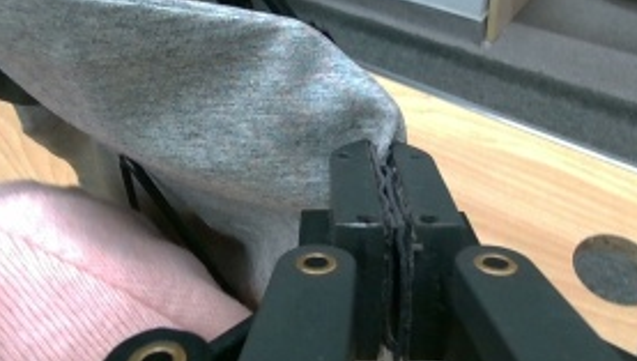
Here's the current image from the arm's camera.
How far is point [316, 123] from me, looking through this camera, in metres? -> 0.129 metres from the camera.
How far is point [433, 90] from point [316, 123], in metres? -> I'd say 1.229 metres.
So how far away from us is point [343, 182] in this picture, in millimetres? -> Depth: 95 millimetres.
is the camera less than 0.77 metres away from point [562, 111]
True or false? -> false
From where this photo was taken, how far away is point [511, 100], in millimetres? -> Point [511, 100] sits about 1253 millimetres away.
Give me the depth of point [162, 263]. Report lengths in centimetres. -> It's 14.2 centimetres away.
